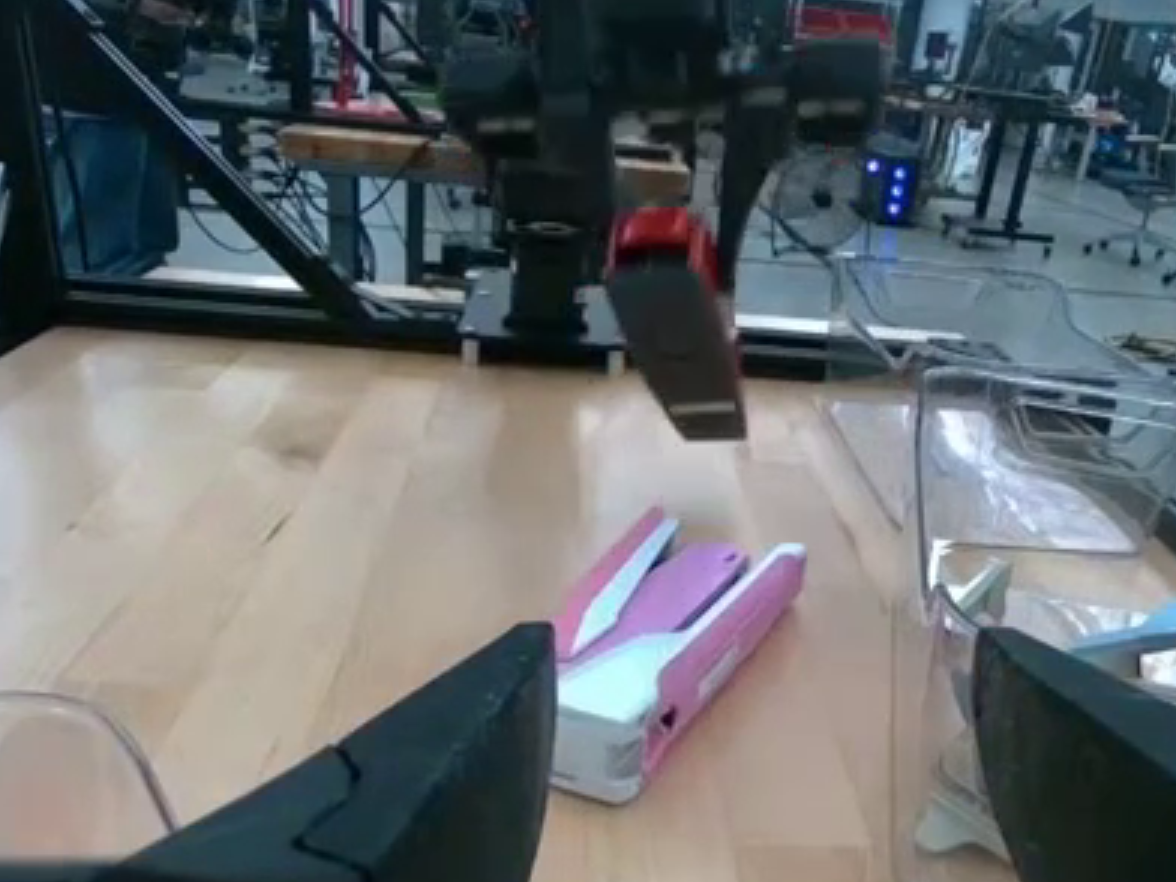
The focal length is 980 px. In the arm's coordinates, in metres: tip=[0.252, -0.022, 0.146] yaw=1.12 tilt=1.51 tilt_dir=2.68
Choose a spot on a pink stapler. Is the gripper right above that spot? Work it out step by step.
Pink stapler: pixel (670, 652)
Spot straight below the gripper: below the picture
Gap right in the picture ≈ -0.003 m
Gap up in the picture ≈ 0.195 m
Picture right, in the arm's axes = (cos(yaw), sin(yaw)) = (cos(1.12), sin(1.12)) = (0.436, 0.900)
Picture up, in the arm's axes = (-sin(yaw), cos(yaw)) = (-0.900, 0.436)
Move = gap right × picture right + gap up × picture up = -0.003 × (0.436, 0.900) + 0.195 × (-0.900, 0.436) = (-0.177, 0.082) m
Goal = tip + move = (0.252, -0.022) + (-0.177, 0.082) = (0.075, 0.060) m
Distance to move = √((-0.177)² + 0.082²) = 0.195 m
Lined up (within 0.02 m)? 0.195 ≥ 0.02, so no
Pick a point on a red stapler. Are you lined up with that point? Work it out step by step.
Red stapler: pixel (679, 322)
Spot straight below the gripper: below the picture
Gap right in the picture ≈ -0.008 m
Gap up in the picture ≈ 0.318 m
Picture right, in the arm's axes = (cos(yaw), sin(yaw)) = (cos(1.12), sin(1.12)) = (0.436, 0.900)
Picture up, in the arm's axes = (-sin(yaw), cos(yaw)) = (-0.900, 0.436)
Move = gap right × picture right + gap up × picture up = -0.008 × (0.436, 0.900) + 0.318 × (-0.900, 0.436) = (-0.290, 0.131) m
Goal = tip + move = (0.252, -0.022) + (-0.290, 0.131) = (-0.038, 0.109) m
Distance to move = √((-0.290)² + 0.131²) = 0.318 m
Lined up (within 0.02 m)? 0.318 ≥ 0.02, so no
